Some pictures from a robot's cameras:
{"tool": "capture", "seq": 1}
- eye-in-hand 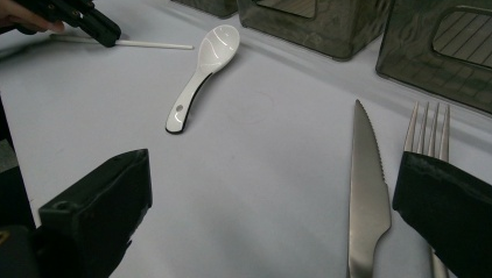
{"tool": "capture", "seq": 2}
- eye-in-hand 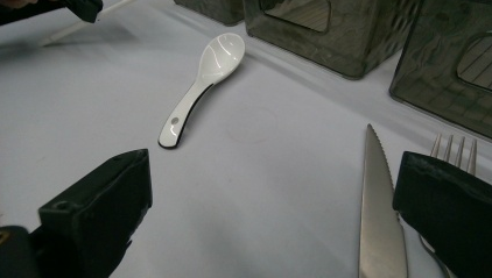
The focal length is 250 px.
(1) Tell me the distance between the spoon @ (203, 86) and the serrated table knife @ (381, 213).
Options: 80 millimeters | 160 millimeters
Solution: 160 millimeters
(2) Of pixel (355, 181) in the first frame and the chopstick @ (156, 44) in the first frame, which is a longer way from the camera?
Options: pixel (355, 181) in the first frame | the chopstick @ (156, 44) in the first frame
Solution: the chopstick @ (156, 44) in the first frame
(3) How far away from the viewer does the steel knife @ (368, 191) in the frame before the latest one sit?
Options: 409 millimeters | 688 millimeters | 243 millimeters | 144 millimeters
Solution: 144 millimeters
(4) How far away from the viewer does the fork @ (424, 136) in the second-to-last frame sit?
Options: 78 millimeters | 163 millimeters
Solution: 163 millimeters
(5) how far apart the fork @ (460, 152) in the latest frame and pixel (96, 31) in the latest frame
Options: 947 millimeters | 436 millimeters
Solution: 436 millimeters
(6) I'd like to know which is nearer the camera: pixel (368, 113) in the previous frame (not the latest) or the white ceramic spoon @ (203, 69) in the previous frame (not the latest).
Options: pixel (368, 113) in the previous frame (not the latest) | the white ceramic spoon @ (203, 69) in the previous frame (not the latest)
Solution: pixel (368, 113) in the previous frame (not the latest)
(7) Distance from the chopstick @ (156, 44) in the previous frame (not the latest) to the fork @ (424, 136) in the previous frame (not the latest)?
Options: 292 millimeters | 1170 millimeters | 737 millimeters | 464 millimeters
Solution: 292 millimeters
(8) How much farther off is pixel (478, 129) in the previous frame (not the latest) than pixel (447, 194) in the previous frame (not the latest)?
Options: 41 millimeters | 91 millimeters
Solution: 91 millimeters
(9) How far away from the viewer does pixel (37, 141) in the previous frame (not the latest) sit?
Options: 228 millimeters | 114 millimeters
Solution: 228 millimeters
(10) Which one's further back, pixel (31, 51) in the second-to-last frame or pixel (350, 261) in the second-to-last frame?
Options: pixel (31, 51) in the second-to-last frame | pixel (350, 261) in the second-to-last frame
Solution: pixel (31, 51) in the second-to-last frame
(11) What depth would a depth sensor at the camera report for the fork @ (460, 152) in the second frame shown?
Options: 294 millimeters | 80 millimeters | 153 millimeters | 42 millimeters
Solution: 153 millimeters
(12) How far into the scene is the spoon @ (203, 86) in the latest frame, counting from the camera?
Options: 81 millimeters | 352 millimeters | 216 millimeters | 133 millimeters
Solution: 216 millimeters
